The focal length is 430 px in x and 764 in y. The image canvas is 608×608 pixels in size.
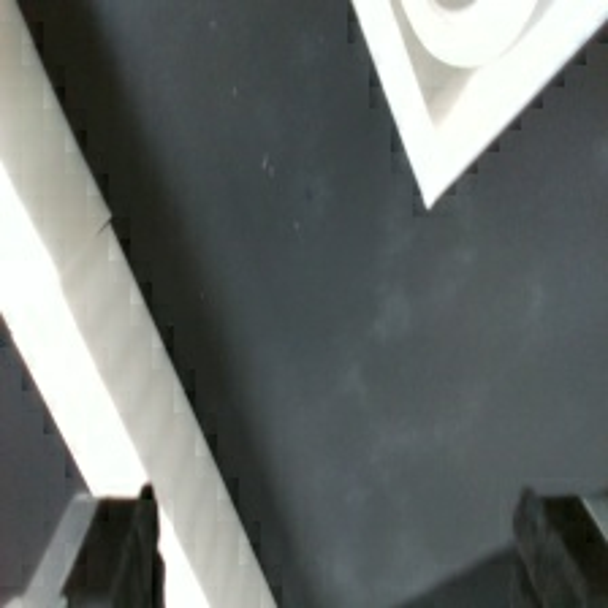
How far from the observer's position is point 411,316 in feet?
0.465

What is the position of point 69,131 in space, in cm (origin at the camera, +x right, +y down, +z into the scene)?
(-7.9, -3.1, 14.2)

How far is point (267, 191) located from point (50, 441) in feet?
0.373

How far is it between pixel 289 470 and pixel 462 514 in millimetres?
64

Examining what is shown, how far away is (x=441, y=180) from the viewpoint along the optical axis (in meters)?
0.102

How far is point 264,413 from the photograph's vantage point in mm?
156

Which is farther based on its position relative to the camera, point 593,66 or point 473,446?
point 473,446

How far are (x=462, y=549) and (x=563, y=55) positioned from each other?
0.350ft

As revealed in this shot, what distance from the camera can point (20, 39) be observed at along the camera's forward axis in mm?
133

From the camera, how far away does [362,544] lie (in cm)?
16.5

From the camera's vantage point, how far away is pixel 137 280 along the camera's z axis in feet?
0.507

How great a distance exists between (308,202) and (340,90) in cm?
2.2

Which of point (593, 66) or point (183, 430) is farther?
point (183, 430)

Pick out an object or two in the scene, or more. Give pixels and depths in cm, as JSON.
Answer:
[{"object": "white strip", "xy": [109, 327], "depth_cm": 14.1}]

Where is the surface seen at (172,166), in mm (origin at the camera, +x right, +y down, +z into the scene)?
(-45, -25, 143)

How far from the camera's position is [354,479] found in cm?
15.8

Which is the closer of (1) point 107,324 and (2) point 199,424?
(1) point 107,324

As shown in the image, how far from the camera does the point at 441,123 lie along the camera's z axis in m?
0.103
